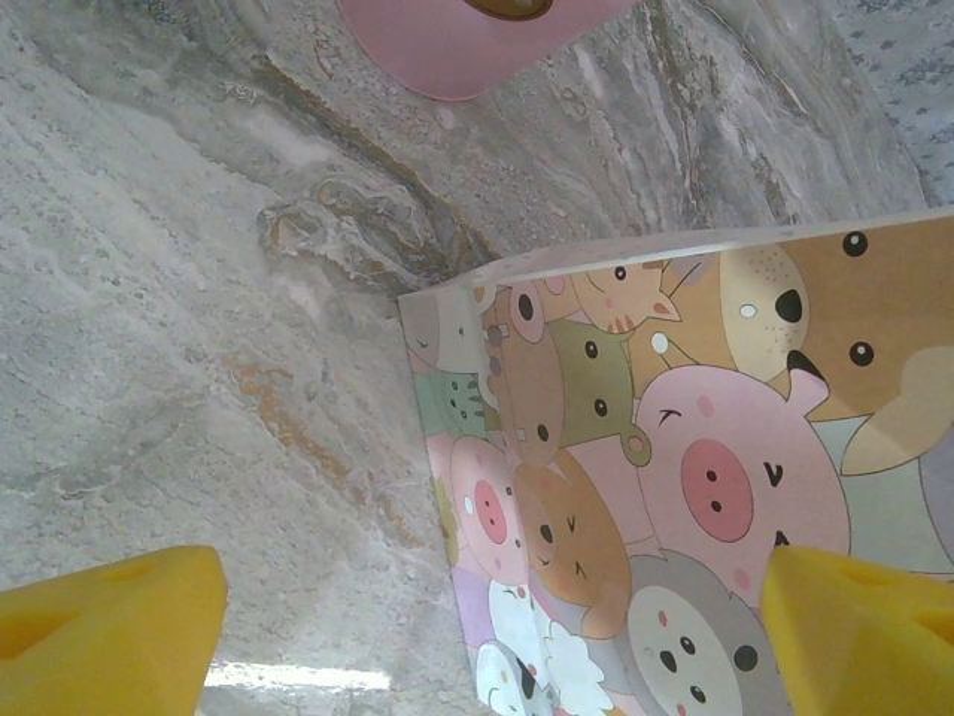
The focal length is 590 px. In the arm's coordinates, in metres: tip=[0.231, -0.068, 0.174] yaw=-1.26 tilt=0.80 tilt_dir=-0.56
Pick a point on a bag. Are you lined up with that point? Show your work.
Bag: pixel (653, 410)
Going straight down, the gripper lands at: (227, 462)
Offset right in the picture ≈ 0.078 m
Offset up in the picture ≈ 0.023 m
Picture right, in the arm's axes = (cos(yaw), sin(yaw)) = (cos(-1.26), sin(-1.26)) = (0.306, -0.952)
Picture up, in the arm's axes = (-sin(yaw), cos(yaw)) = (0.952, 0.306)
Move = offset right × picture right + offset up × picture up = 0.078 × (0.306, -0.952) + 0.023 × (0.952, 0.306) = (0.046, -0.067) m
New position = tip + move = (0.231, -0.068) + (0.046, -0.067) = (0.277, -0.135) m
Length of the move = √(0.046² + (-0.067)²) = 0.081 m
Lined up (within 0.02 m)? 0.081 ≥ 0.02, so no
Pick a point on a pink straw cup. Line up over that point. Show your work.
Pink straw cup: pixel (449, 51)
Going straight down, the gripper lands at: (227, 462)
Offset right in the picture ≈ 0.072 m
Offset up in the picture ≈ 0.167 m
Picture right, in the arm's axes = (cos(yaw), sin(yaw)) = (cos(-1.26), sin(-1.26)) = (0.306, -0.952)
Picture up, in the arm's axes = (-sin(yaw), cos(yaw)) = (0.952, 0.306)
Move = offset right × picture right + offset up × picture up = 0.072 × (0.306, -0.952) + 0.167 × (0.952, 0.306) = (0.181, -0.017) m
New position = tip + move = (0.231, -0.068) + (0.181, -0.017) = (0.412, -0.085) m
Length of the move = √(0.181² + (-0.017)²) = 0.182 m
Lined up to begin with (within 0.02 m)? 0.182 ≥ 0.02, so no
